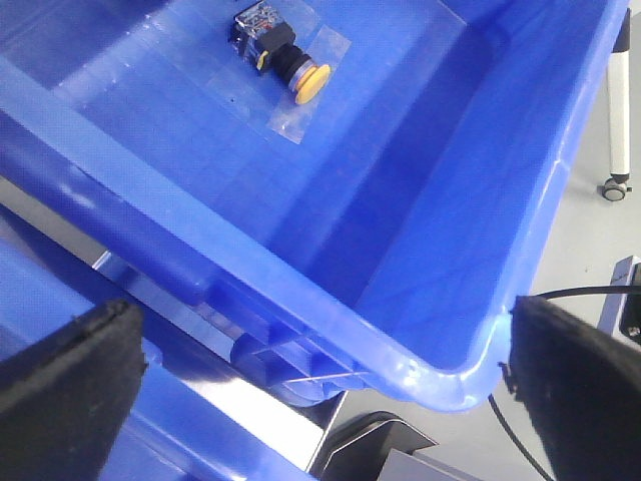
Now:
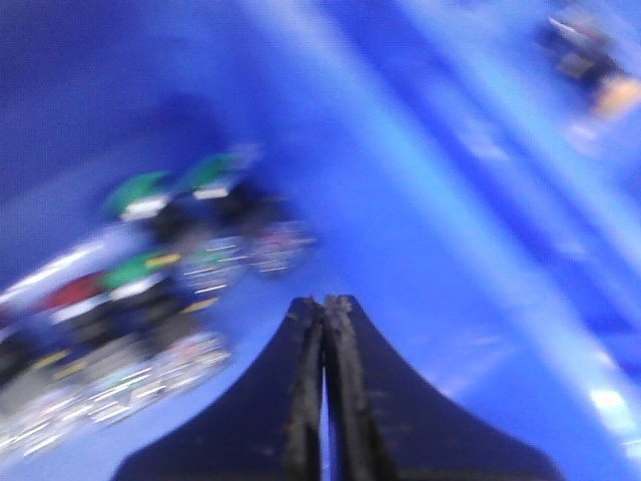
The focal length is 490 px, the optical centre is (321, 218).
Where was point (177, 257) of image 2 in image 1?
out of view
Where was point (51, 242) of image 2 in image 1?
out of view
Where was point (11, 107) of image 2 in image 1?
out of view
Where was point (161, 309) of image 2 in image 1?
out of view
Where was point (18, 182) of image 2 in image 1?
out of view
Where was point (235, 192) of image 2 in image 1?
out of view
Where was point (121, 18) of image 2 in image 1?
out of view
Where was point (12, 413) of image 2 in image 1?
out of view
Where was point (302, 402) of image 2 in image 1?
on the gripper
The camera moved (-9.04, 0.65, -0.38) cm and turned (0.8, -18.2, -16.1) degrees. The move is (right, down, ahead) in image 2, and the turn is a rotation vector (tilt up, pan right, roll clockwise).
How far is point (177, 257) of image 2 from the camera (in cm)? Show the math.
In image 1: out of view, so can't triangulate
Depth ≈ 27.4 cm
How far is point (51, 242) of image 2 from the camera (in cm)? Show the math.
In image 1: out of view, so can't triangulate
Depth ≈ 29.0 cm
